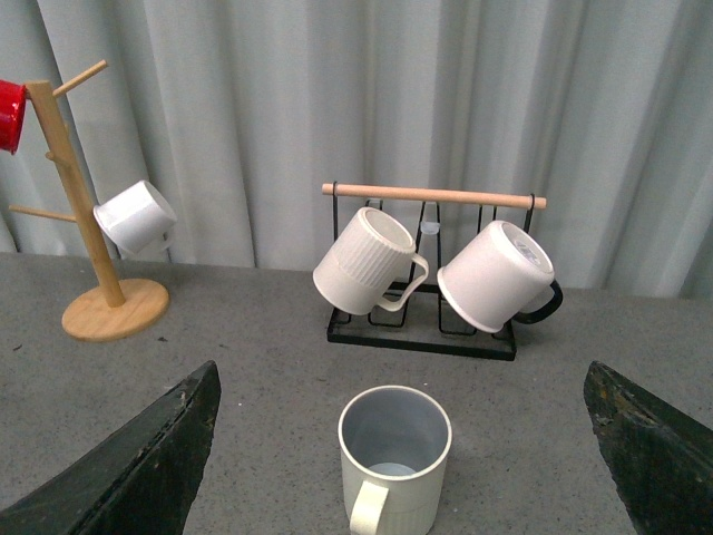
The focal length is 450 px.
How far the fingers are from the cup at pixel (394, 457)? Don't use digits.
thirteen inches
